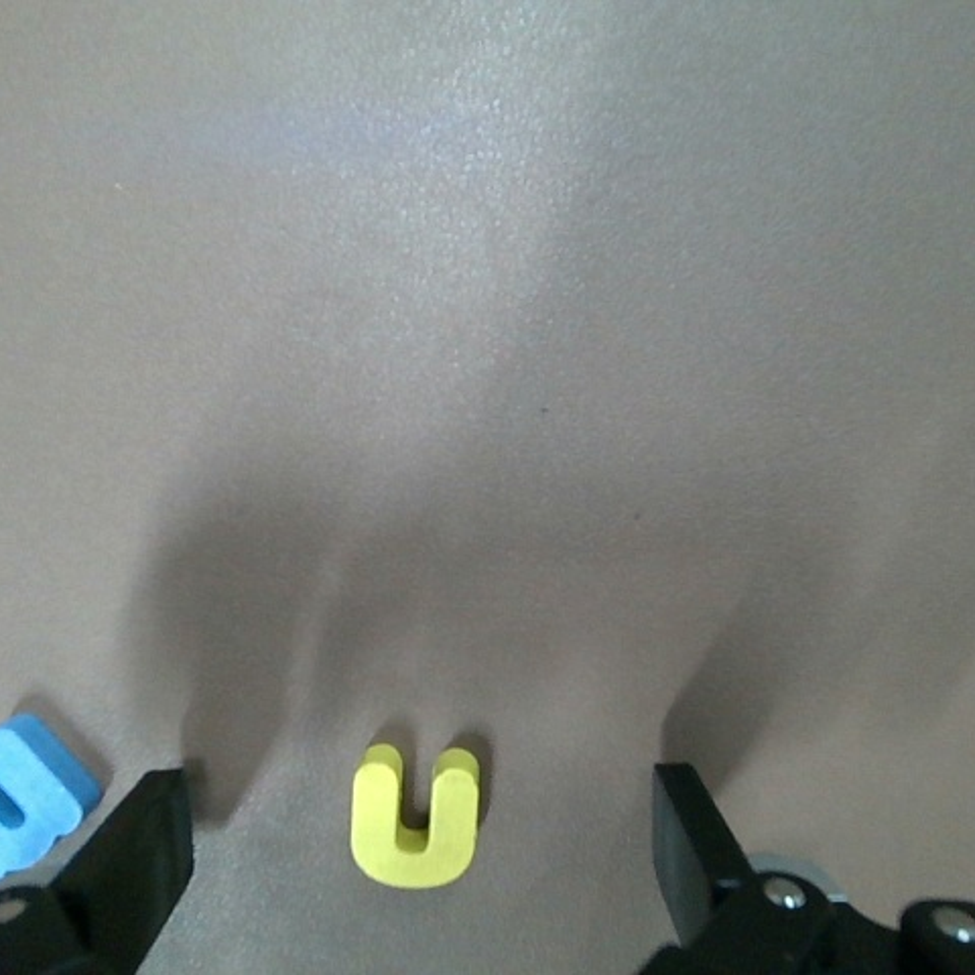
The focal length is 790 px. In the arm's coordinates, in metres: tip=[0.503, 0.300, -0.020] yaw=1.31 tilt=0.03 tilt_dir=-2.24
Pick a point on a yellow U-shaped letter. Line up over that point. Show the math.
Yellow U-shaped letter: pixel (397, 854)
Going straight down, the gripper lands at: (424, 777)
Offset right in the image ≈ -0.003 m
Offset up in the image ≈ -0.005 m
Image right, in the arm's axes = (cos(yaw), sin(yaw)) = (cos(1.31), sin(1.31)) = (0.258, 0.966)
Image up, in the arm's axes = (-sin(yaw), cos(yaw)) = (-0.966, 0.258)
Move = offset right × image right + offset up × image up = -0.003 × (0.258, 0.966) + (-0.005) × (-0.966, 0.258) = (0.004, -0.004) m
New position = tip + move = (0.503, 0.300) + (0.004, -0.004) = (0.507, 0.296) m
Length of the move = √(0.004² + (-0.004)²) = 0.006 m
Lined up already (within 0.02 m)? 0.006 < 0.02, so yes
